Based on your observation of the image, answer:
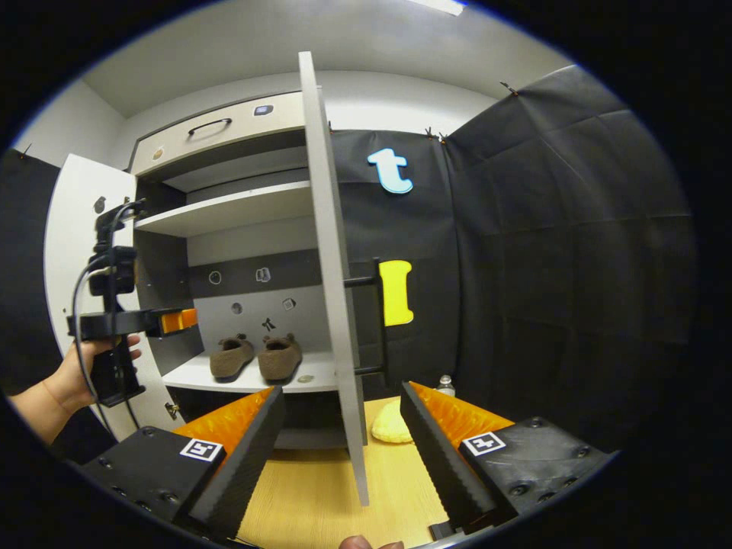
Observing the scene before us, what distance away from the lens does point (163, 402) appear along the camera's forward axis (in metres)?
0.356

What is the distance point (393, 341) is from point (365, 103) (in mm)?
1475

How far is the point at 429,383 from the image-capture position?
111.9 cm

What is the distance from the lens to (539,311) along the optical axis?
0.714 m

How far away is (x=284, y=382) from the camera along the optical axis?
45.4 centimetres

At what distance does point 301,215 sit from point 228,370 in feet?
1.741

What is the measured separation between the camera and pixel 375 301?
106.2cm

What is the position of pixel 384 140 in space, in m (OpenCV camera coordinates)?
(0.117, -0.779, 1.088)

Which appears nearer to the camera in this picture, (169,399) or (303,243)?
(169,399)

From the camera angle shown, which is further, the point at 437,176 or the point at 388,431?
the point at 437,176

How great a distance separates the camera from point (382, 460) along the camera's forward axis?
22.16 inches

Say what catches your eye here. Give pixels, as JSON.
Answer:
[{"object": "light strip", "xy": [438, 6]}]

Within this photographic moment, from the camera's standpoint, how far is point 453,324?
1.134 meters

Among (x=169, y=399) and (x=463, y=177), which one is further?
(x=463, y=177)

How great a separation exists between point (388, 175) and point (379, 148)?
190 millimetres

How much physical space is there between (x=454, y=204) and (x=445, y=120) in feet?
2.277

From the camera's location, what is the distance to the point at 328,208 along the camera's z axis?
0.575 ft

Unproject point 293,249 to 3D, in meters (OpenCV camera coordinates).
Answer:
(-0.216, -0.086, 0.714)
